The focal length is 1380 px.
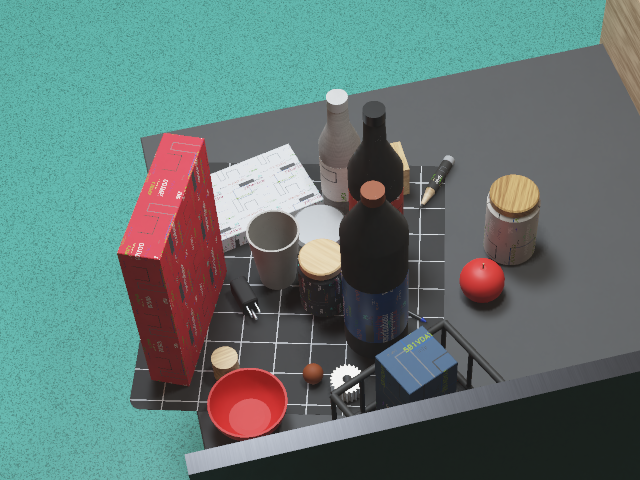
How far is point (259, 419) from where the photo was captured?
1834mm

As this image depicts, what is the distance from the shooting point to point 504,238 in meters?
1.922

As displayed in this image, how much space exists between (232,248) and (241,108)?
1.148 meters

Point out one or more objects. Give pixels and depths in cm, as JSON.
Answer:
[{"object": "jar", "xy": [320, 277], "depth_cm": 185.7}, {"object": "box", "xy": [174, 258], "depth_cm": 170.7}]

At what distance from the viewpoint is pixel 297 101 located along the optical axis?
312.3 cm

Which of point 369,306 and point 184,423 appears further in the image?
point 184,423

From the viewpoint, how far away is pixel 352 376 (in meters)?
1.845

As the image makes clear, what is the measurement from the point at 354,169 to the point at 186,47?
4.925 feet

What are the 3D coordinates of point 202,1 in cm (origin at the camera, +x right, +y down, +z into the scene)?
(-28.5, -57.9, 334.0)

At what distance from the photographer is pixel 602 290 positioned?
1940 millimetres

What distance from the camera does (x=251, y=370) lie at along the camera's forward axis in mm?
1837

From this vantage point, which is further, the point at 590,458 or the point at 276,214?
the point at 276,214

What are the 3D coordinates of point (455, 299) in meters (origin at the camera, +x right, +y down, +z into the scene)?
(0.191, 0.084, 1.943)

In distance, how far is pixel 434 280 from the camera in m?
1.964

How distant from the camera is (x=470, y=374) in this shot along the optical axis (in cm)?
181.4

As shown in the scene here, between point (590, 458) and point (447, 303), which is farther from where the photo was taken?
point (447, 303)

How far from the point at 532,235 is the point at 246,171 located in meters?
0.441

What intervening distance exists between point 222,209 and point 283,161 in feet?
0.413
